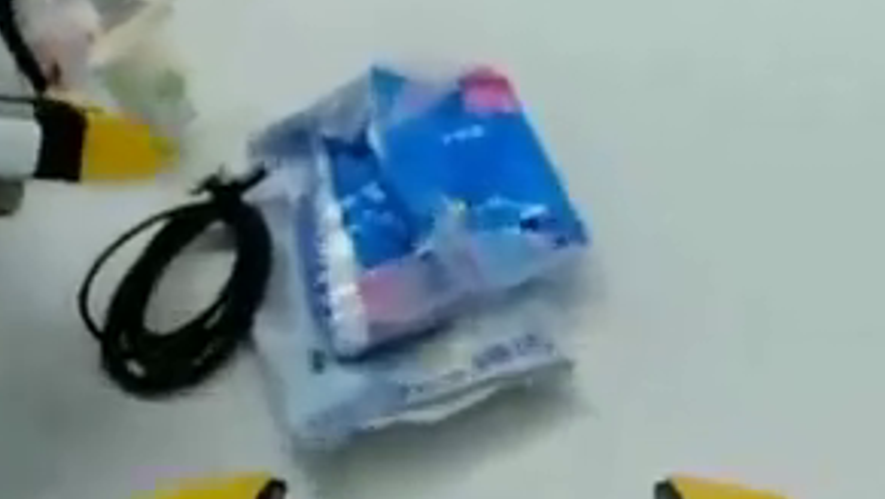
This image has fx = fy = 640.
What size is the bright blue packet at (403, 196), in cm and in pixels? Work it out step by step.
True span ≈ 12.0 cm
Endpoints: (297, 244), (536, 138)
Span in the image = √((536 - 297)² + (244 - 138)²) = 261 px
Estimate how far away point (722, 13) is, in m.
0.376
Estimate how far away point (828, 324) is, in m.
0.202
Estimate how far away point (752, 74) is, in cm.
32.1
